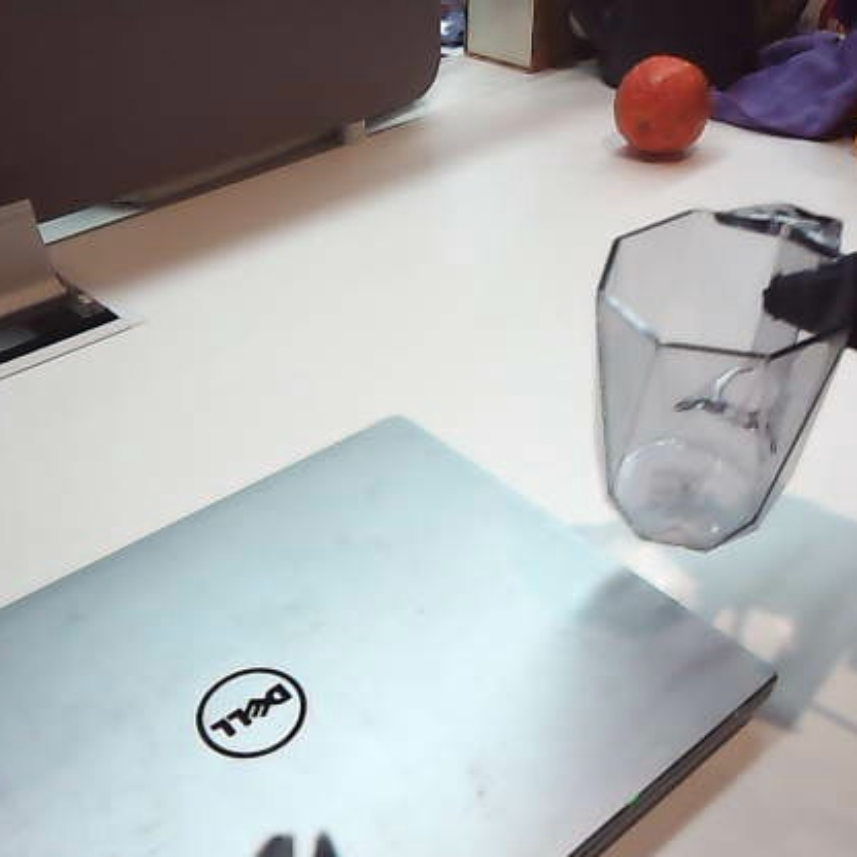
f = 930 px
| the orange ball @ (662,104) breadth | 0.077 metres |
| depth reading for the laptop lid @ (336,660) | 0.359 metres |
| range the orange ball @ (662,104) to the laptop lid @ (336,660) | 0.593 metres |
